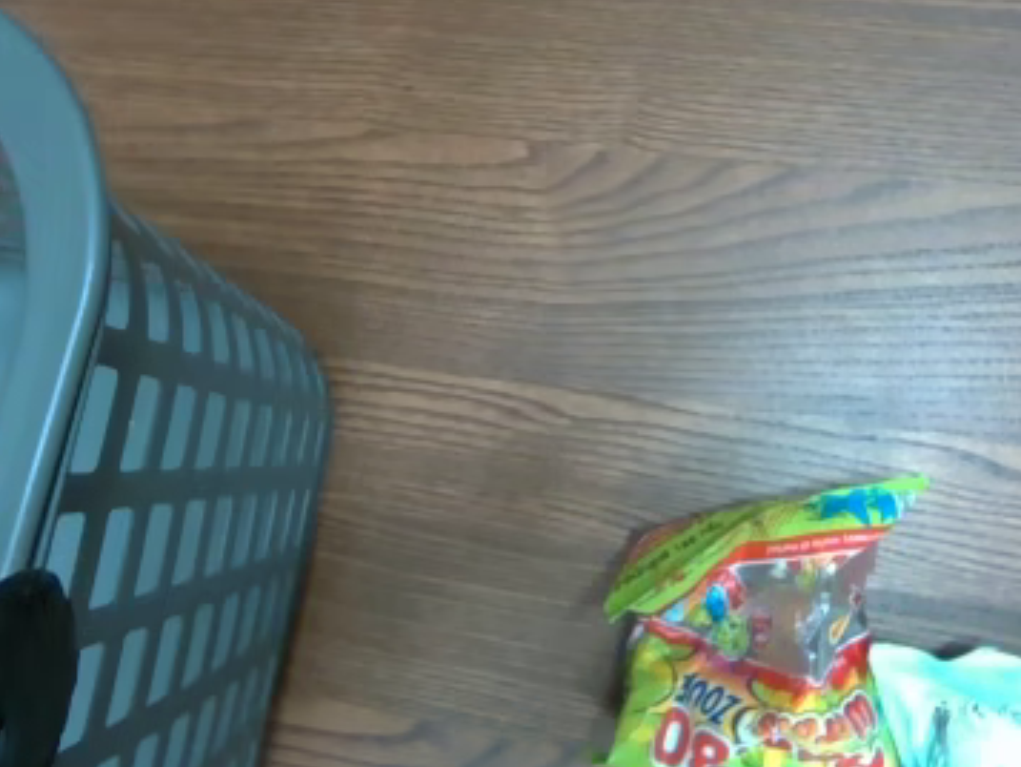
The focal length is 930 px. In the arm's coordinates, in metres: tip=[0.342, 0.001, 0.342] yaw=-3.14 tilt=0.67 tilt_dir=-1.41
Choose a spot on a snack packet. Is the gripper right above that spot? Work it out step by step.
Snack packet: pixel (739, 585)
Spot straight below the gripper: (638, 521)
Gap right in the image ≈ 0.043 m
Gap up in the image ≈ -0.023 m
Image right, in the arm's axes = (cos(yaw), sin(yaw)) = (cos(-3.14), sin(-3.14)) = (-1.000, -0.002)
Image up, in the arm's axes = (-sin(yaw), cos(yaw)) = (0.002, -1.000)
Move = gap right * image right + gap up * image up = 0.043 * (-1.000, -0.002) + (-0.023) * (0.002, -1.000) = (-0.043, 0.023) m
New position = tip + move = (0.342, 0.001) + (-0.043, 0.023) = (0.299, 0.024) m
Length of the move = sqrt((-0.043)^2 + 0.023^2) = 0.049 m
Lined up (within 0.02 m)? 0.049 >= 0.02, so no
